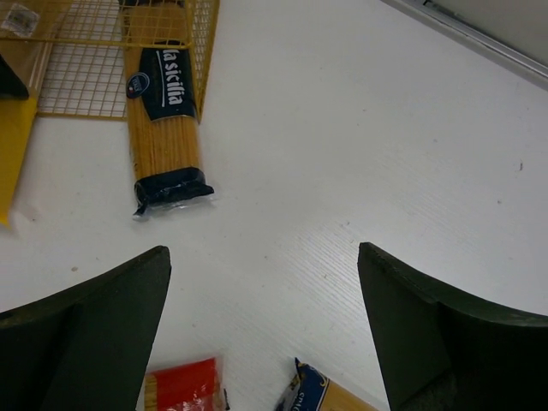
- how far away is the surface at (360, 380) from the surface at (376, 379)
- Around 1.4cm.
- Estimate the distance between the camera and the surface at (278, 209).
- Around 34.3cm.
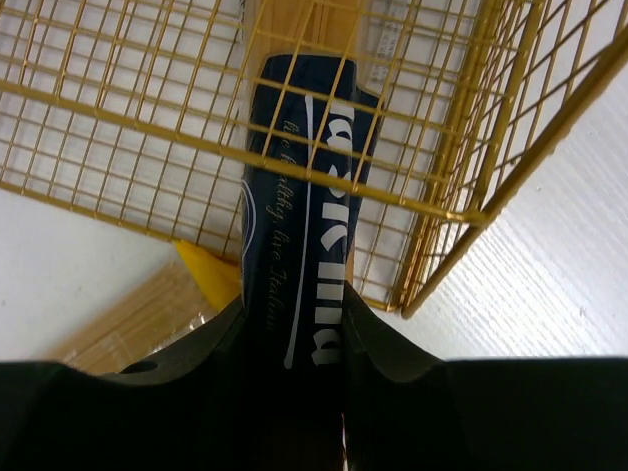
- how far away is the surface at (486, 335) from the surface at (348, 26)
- Around 13.7cm.
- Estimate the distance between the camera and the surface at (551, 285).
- Around 17.1cm.
